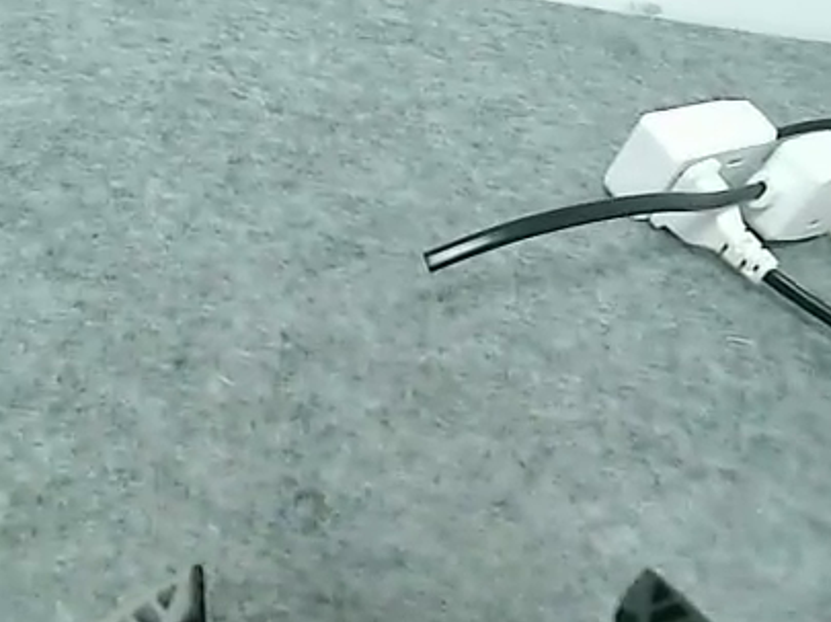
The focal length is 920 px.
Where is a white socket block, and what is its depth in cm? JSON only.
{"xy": [669, 140], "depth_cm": 28.8}
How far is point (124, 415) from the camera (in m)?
0.22
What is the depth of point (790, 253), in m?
0.31
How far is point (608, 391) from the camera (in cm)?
25.4
